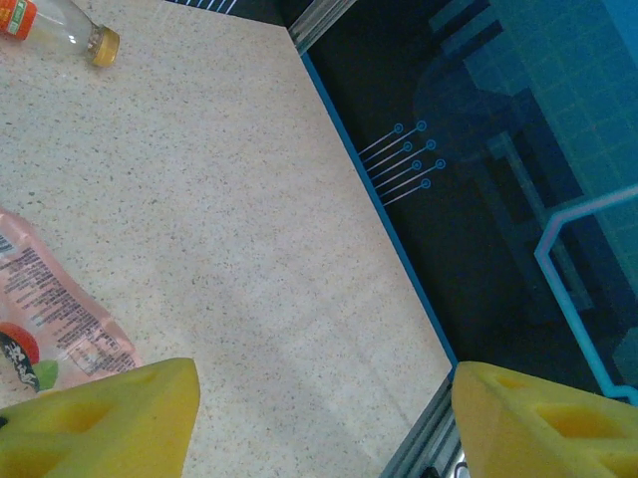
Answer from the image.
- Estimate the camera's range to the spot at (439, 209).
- 682 mm from the camera.
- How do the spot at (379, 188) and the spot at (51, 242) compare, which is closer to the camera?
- Pretty sure it's the spot at (51, 242).
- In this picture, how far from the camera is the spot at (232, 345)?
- Its depth is about 420 mm.
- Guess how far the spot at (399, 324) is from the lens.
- Estimated at 635 mm.
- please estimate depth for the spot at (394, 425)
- Depth: 542 mm.
